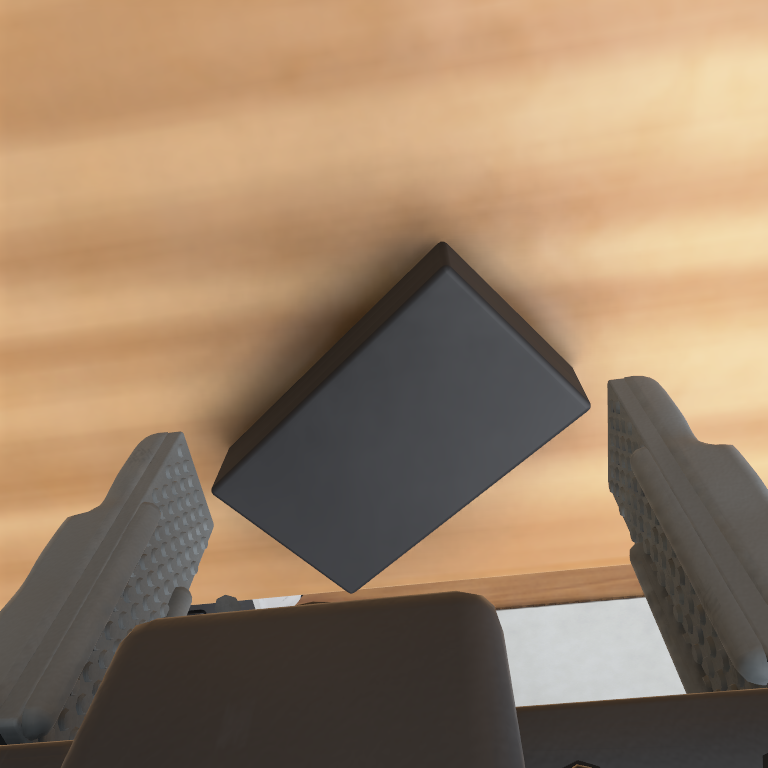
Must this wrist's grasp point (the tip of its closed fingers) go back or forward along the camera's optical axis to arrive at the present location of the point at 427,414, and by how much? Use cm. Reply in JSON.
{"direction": "forward", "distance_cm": 5.2}

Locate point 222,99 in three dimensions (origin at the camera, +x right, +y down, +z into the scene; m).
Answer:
(-0.047, -0.082, 0.196)

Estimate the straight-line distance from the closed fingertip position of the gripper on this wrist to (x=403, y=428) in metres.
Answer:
0.055

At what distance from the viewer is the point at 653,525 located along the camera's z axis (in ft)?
0.406

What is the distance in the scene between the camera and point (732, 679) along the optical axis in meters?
0.092

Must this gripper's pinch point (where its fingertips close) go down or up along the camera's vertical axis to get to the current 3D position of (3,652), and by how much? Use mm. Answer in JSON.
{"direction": "down", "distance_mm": 22}

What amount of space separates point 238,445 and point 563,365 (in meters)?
0.114

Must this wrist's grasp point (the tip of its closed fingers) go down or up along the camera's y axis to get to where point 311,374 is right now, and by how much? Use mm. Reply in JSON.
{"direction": "up", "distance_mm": 20}

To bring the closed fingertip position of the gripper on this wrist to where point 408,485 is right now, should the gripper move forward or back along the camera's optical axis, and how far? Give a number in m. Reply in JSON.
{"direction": "forward", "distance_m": 0.064}

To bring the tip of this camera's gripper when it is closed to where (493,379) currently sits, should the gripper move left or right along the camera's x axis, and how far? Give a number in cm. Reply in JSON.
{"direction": "right", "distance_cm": 3.0}

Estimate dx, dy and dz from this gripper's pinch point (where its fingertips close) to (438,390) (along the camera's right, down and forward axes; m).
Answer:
(0.013, -0.015, 0.048)

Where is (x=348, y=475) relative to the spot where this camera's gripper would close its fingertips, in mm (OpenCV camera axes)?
(-15, 13, 63)

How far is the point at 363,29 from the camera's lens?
7.36 inches

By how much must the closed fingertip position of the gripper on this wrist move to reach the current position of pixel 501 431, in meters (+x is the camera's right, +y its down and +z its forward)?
(0.033, -0.002, 0.054)

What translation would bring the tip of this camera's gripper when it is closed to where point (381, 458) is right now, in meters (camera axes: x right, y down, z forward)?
(-0.004, 0.007, 0.060)

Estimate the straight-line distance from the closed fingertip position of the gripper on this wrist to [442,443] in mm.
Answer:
59

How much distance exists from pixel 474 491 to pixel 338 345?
6.5cm

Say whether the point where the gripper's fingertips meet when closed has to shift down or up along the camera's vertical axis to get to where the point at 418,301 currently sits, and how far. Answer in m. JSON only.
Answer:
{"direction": "up", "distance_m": 0.040}

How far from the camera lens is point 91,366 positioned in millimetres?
237

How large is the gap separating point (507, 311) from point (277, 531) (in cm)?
10.7
